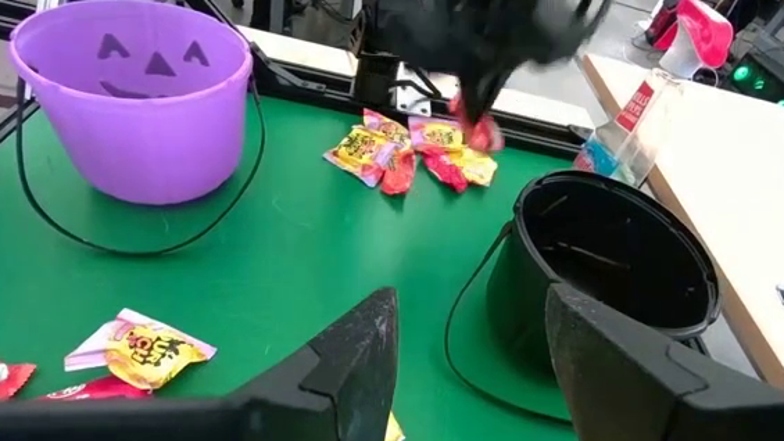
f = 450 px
up-down alignment to the red sweet at (104,388), tool frame: 0.146 m down
up-down alignment to the red candy packet at (6,376), tool frame: 0.133 m down
the black bucket at (598,239) from gripper fingertips: 0.389 m
gripper advance to level with the red sweet at (104,388): 0.149 m
left or right the red candy packet at (6,376): left
lateral move to align with the red sweet at (104,388): 0.227 m to the left
